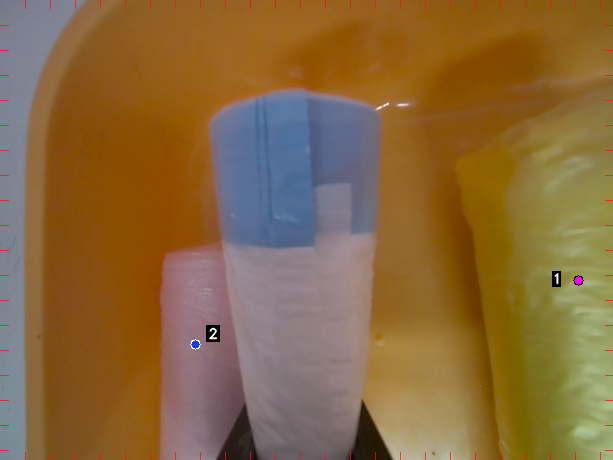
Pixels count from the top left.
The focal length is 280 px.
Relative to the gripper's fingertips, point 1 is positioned three inches right, two inches up and zero inches forward.
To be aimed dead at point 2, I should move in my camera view up.
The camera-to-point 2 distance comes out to four inches.
